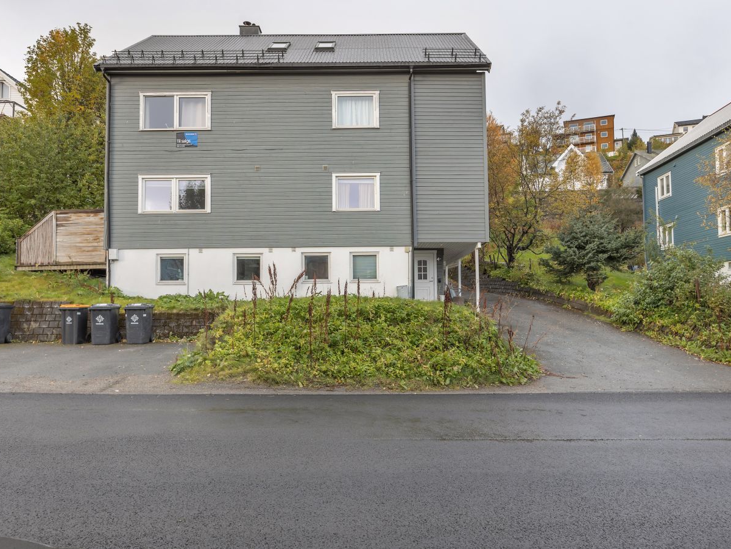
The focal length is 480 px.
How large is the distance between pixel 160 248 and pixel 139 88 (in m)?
5.52

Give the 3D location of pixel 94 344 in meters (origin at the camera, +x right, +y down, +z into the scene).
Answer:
(-6.90, 1.77, 12.27)

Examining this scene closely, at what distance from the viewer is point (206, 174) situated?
1633 centimetres

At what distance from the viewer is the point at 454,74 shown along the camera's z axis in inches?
647

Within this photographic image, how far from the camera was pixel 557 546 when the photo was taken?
305 cm

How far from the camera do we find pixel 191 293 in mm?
16014

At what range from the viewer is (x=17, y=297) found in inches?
521

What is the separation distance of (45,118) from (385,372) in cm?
2340

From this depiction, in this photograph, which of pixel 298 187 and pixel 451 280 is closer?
pixel 298 187

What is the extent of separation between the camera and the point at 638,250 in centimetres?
1884

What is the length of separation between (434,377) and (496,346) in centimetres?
163

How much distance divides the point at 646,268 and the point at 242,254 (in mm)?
17116

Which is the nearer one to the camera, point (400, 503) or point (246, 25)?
point (400, 503)

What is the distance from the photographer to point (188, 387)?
318 inches

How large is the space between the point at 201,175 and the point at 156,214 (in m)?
1.98

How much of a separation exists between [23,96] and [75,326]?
20380mm

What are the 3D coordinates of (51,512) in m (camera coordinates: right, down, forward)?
(-2.25, 1.70, 3.46)

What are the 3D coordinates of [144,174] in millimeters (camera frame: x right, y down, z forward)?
(-7497, -3393, 16336)

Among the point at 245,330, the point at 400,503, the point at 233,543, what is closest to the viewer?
the point at 233,543

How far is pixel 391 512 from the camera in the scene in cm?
351

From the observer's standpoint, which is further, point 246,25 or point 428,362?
point 246,25

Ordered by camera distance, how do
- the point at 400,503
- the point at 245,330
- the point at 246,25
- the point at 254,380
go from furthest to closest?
the point at 246,25 → the point at 245,330 → the point at 254,380 → the point at 400,503

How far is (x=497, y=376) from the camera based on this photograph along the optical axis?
8.69 meters
